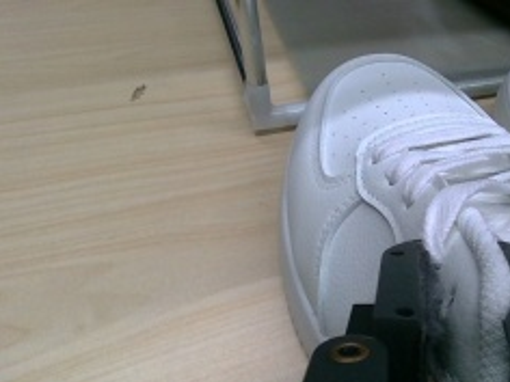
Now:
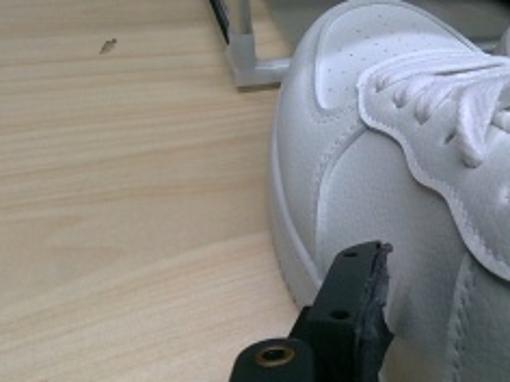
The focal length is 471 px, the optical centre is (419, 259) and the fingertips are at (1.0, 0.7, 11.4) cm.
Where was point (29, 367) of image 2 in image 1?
out of view
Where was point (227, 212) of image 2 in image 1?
[243, 257]
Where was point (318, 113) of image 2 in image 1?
[322, 179]
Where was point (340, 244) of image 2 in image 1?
[338, 308]
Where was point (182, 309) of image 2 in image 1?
[202, 353]
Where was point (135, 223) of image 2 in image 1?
[160, 269]
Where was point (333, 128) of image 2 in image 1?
[335, 196]
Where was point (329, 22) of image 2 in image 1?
[336, 81]
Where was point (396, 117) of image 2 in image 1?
[387, 195]
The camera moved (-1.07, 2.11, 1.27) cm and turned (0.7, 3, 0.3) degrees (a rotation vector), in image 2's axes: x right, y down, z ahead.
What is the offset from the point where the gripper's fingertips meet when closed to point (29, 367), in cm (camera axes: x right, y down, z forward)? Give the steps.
In image 1: out of view, so can't triangulate
Depth by eye ≈ 14.3 cm
Right of the camera ≈ -12.0 cm
Down from the camera ≈ 3.3 cm
From the fingertips = (right, down, depth) − fingertips = (-12.0, 3.3, 14.3) − (1.0, 0.7, 11.4) = (-13.0, 2.6, 2.9) cm
Between the fingers? no
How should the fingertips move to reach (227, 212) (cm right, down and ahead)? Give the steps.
In image 1: (243, 257)
Lens distortion: small
Corrected for the turn = (243, 257) rotated by (-0.7, -3, -0.3) degrees = (214, 264)
Disparity in y = 264 − 212 = 52 px
Pixels from centre = 264 − 259 = 5 px
Depth = (focal length × move down − pixels from centre × move ahead) / disparity = (471 × 2.11 − 5 × 1.27) / 52 = (993.81 − 6.35) / 52 = 987.46 / 52 = 19.0 cm
Right of the camera = (x − centre x) × depth / focal length = (227 − 419) × 19.0 / 471 = -7.7 cm
Down from the camera = (y − centre y) × depth / focal length = (212 − 259) × 19.0 / 471 = -1.9 cm
From the fingertips = (right, down, depth) − fingertips = (-7.7, -1.9, 19.0) − (1.0, 0.7, 11.4) = (-8.7, -2.6, 7.6) cm
Between the fingers? no
